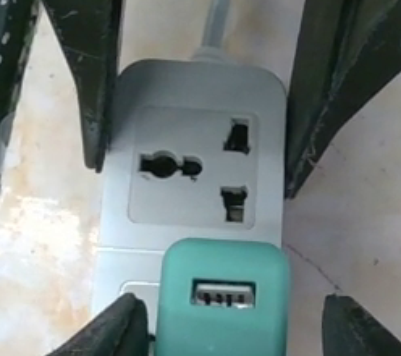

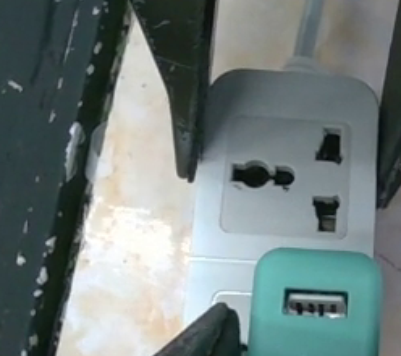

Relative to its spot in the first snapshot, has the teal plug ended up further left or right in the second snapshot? right
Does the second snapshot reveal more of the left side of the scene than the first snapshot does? yes
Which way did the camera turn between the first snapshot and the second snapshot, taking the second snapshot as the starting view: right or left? right
